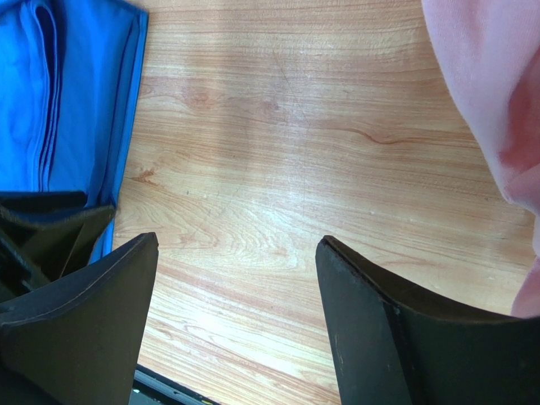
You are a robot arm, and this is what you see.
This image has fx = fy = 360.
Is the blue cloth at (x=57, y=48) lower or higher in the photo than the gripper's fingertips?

Higher

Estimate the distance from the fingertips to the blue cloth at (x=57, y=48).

Approx. 20.7 centimetres

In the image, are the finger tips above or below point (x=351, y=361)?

Above

